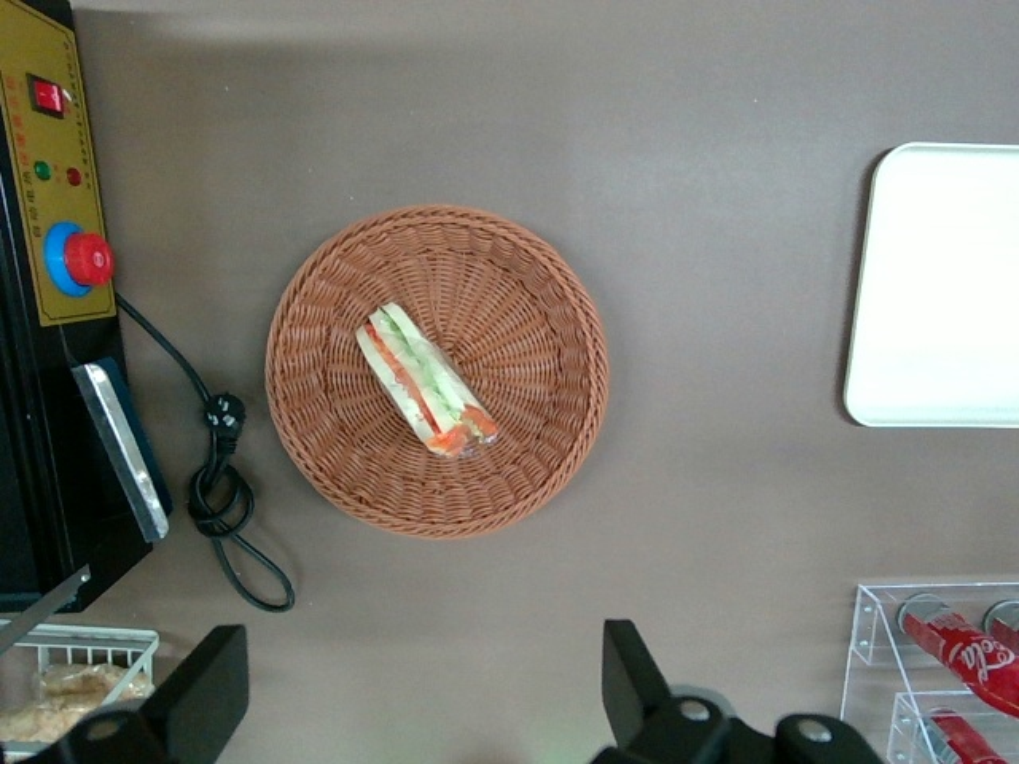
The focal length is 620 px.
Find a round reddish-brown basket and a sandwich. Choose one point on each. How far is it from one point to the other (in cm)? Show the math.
Round reddish-brown basket: pixel (526, 301), depth ~ 56.6 cm
Sandwich: pixel (424, 379), depth ~ 49.4 cm
Difference in the image plane ~ 11.0 cm
Depth difference = 56.6 - 49.4 = 7.2 cm
Total distance = sqrt(difference in the image plane**2 + depth difference**2) = sqrt(11.0**2 + 7.2**2) = 13.1 cm
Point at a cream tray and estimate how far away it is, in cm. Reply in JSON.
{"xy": [938, 288], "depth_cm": 58.8}
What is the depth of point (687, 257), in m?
0.573
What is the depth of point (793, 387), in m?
0.600
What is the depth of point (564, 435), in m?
0.561
